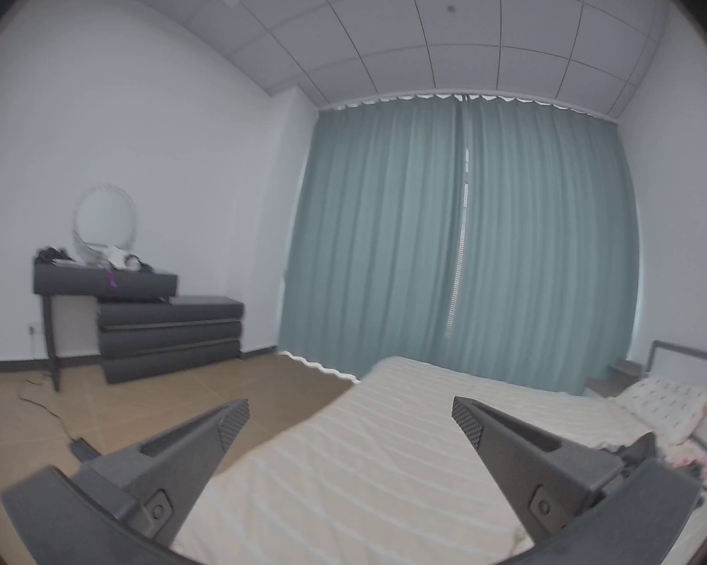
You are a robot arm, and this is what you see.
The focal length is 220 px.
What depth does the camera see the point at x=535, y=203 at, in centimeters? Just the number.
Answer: 131.7
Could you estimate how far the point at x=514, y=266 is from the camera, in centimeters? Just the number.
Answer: 138.5
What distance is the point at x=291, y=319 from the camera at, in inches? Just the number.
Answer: 83.2
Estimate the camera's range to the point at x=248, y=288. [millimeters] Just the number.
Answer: 1761
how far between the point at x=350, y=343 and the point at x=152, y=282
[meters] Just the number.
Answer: 1.609
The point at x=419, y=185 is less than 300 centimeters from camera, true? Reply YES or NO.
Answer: YES
